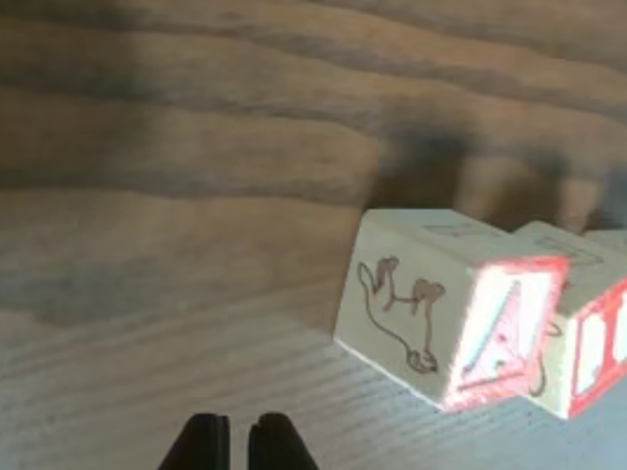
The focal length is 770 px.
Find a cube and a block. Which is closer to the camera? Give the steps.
Cube: pixel (590, 346), depth ≈ 16.7 cm
Block: pixel (449, 287), depth ≈ 13.9 cm
Comparison: 13.9 < 16.7
Answer: block
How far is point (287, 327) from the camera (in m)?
0.153
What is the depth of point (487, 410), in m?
0.213
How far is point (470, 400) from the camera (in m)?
0.146
